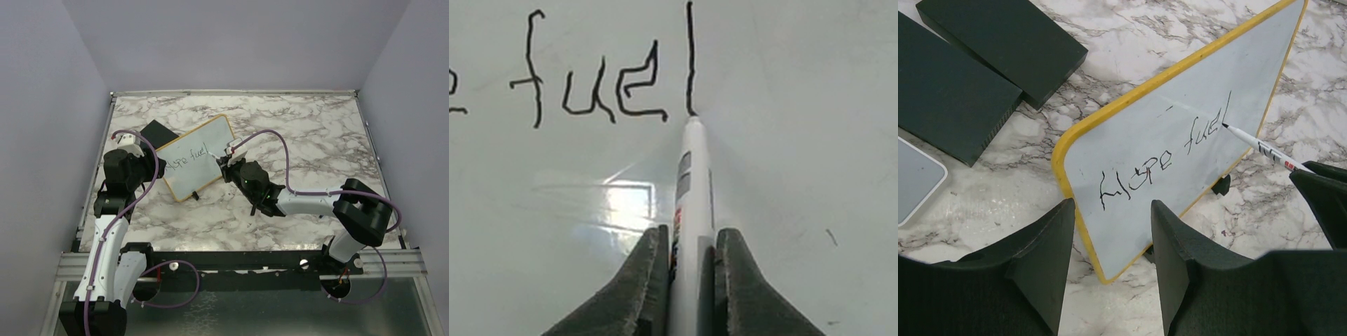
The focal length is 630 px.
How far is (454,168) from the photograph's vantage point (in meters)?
0.234

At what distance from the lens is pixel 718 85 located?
0.704 ft

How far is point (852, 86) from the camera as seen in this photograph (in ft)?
0.691

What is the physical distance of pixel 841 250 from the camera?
233mm

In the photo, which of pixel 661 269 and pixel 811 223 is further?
pixel 811 223

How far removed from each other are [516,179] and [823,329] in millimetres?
132

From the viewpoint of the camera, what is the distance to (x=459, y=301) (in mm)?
253

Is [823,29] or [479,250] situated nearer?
[823,29]

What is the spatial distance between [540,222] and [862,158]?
12.1cm

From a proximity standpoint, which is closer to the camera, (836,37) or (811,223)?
(836,37)

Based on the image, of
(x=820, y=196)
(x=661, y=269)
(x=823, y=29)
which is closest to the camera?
(x=661, y=269)

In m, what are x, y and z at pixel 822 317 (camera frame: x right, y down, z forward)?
(0.059, 0.059, 0.244)

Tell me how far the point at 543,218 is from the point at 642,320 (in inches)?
6.01

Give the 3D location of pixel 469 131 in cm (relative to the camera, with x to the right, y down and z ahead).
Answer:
(-7.2, -1.3, 22.8)

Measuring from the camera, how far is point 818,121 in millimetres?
216

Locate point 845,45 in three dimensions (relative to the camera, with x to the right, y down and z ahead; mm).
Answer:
(58, -41, 206)

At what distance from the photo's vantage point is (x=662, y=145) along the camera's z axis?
224 millimetres

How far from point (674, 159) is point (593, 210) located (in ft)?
0.120

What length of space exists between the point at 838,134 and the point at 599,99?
3.34 inches

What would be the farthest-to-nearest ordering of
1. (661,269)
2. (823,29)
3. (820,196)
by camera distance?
(820,196) > (823,29) > (661,269)

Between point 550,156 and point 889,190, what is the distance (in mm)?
124

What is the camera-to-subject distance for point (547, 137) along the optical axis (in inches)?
8.92

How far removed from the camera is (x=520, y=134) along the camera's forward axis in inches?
8.94
